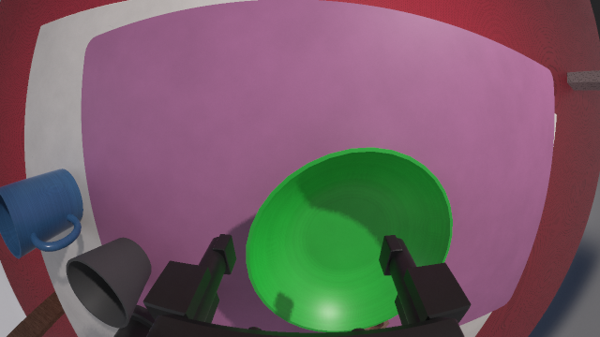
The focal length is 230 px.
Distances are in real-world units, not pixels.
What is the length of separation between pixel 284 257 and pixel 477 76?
28.9 centimetres

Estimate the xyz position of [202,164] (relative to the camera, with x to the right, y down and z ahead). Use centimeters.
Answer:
(-9.0, -0.4, 20.4)

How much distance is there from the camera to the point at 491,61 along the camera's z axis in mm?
195

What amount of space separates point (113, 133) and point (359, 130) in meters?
0.25

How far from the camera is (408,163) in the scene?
6.61 inches

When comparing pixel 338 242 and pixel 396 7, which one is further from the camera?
pixel 396 7

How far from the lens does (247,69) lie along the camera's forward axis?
19.0 cm

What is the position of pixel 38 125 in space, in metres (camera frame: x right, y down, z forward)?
(-0.378, -0.062, 0.180)

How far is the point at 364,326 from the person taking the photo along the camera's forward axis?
195mm

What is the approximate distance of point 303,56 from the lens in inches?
7.50

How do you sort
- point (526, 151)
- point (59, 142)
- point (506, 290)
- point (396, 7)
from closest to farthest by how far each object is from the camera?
point (59, 142)
point (526, 151)
point (506, 290)
point (396, 7)

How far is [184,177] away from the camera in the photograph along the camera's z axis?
20.6 cm

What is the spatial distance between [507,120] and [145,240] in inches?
18.14

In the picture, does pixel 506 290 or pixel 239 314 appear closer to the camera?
pixel 239 314

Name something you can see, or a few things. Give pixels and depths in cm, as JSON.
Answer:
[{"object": "bowl", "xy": [342, 237], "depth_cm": 22.0}, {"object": "cup", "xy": [118, 271], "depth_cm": 16.0}, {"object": "mug", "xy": [51, 208], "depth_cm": 14.9}]

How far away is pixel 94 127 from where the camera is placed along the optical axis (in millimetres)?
190

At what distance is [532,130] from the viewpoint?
0.21 meters

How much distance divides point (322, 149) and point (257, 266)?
0.383 feet
